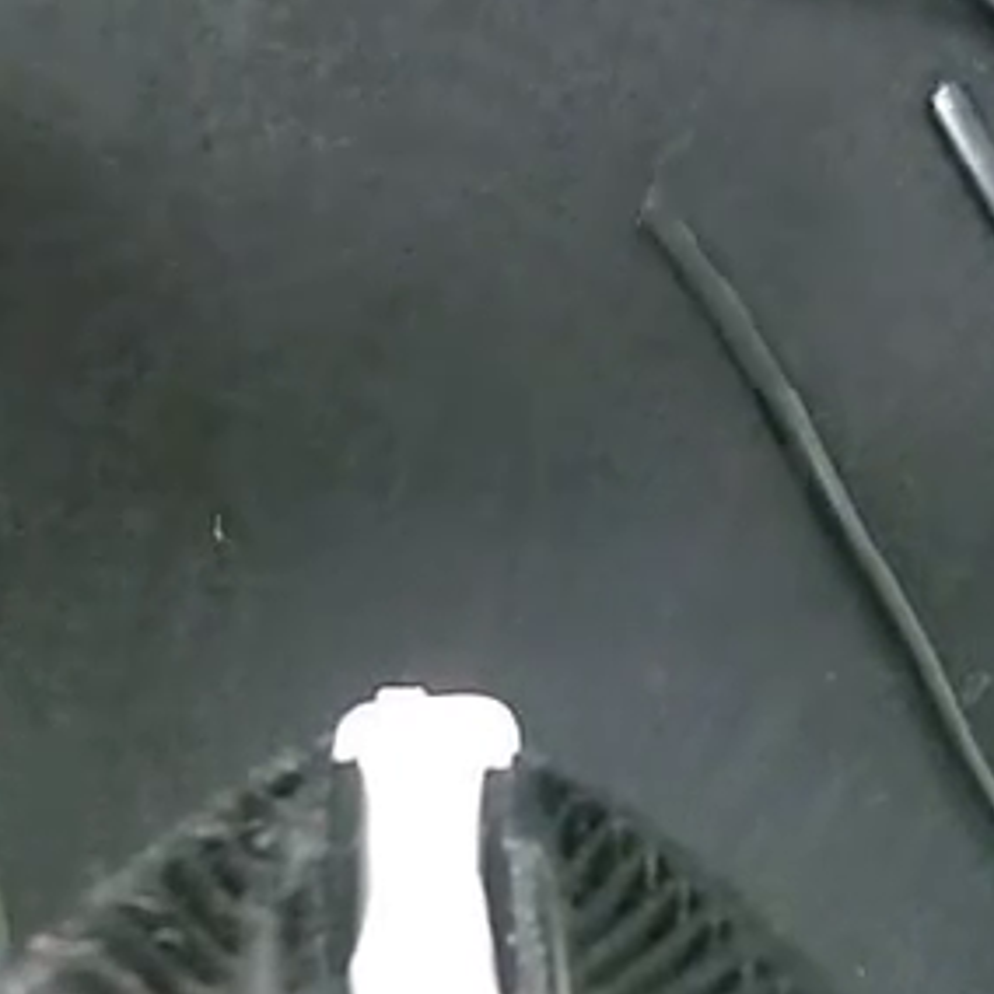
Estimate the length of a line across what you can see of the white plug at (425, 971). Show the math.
Real size ≈ 1.2 cm
Opposite edges: (348, 971), (498, 971)
Apparent size = 498 - 348 = 150 px
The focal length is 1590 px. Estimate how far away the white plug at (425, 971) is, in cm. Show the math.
Distance = focal length · real size / apparent size = 1590 · 1.2 / 150 = 12.7 cm
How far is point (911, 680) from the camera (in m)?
0.238
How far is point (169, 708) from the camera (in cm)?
22.5
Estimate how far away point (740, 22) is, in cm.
21.4
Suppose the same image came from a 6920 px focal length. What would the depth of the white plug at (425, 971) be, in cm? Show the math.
Distance = focal length · real size / apparent size = 6920 · 1.2 / 150 = 55.4 cm
